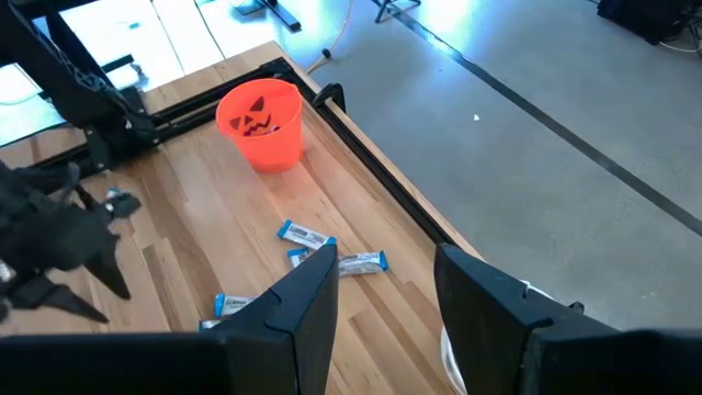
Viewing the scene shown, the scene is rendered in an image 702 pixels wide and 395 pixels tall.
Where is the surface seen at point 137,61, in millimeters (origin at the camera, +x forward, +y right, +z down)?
(2318, -1455, -891)

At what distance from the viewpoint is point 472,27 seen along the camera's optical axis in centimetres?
241.0

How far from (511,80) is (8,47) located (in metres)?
2.178

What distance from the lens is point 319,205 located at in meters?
0.628

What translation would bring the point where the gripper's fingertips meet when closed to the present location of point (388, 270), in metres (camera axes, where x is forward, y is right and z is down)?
(0.447, 0.037, 0.096)

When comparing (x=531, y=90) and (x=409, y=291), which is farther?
(x=531, y=90)

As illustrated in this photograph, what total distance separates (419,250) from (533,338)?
1.717 ft

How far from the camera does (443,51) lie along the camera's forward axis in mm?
2276

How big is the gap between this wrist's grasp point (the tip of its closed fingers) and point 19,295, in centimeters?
37.8

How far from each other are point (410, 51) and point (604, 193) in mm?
1393

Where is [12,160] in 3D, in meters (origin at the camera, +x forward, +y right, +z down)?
(0.709, -0.698, -0.073)

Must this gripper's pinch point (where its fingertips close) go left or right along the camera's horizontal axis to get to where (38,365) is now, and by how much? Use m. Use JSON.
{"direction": "left", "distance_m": 0.042}

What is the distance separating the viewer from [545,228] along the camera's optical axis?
60.80 inches

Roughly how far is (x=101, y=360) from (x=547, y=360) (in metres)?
0.058

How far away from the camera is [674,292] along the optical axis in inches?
53.81

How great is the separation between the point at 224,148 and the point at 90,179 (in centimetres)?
25.9

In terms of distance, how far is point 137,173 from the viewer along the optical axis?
683mm

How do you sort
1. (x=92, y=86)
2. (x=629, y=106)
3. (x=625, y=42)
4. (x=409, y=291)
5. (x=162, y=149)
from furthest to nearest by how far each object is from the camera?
1. (x=625, y=42)
2. (x=629, y=106)
3. (x=162, y=149)
4. (x=92, y=86)
5. (x=409, y=291)

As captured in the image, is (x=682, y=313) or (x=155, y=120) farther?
(x=682, y=313)

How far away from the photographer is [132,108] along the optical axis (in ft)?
2.405

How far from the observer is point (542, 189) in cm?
166.0

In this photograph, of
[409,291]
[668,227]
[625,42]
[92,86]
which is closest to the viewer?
[409,291]

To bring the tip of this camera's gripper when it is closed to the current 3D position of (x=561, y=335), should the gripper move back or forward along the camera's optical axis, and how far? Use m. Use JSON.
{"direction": "back", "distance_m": 0.053}

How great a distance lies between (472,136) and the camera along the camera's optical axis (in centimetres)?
185.9

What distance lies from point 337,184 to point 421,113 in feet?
4.754

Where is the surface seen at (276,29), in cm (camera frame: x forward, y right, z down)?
(250.6, -57.7, -119.1)
